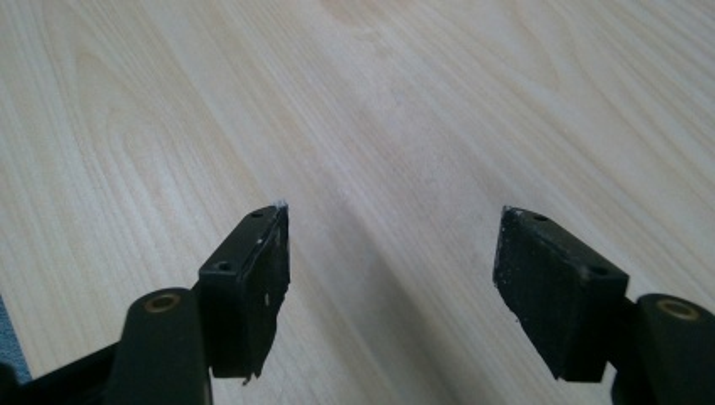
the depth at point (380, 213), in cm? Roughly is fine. I'd estimate 15 centimetres.
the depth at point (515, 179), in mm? 151 millimetres, roughly.
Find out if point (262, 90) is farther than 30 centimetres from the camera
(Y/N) N.
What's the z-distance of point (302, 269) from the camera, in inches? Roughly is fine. Roughly 6 inches.
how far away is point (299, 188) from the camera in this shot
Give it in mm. Point (299, 188) sits about 152 millimetres away.
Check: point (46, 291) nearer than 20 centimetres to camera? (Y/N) Y.
